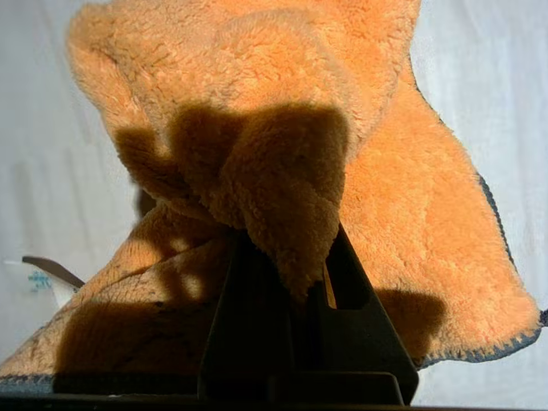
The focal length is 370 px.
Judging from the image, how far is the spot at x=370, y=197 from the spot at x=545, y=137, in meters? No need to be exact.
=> Around 0.08 m
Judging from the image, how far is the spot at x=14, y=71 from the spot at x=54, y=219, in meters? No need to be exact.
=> Around 0.06 m
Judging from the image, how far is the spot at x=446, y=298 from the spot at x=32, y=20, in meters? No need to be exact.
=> Around 0.18 m
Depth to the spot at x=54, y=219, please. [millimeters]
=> Around 135 mm
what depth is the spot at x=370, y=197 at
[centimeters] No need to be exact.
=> Around 13 cm
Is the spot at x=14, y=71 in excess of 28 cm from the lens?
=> No
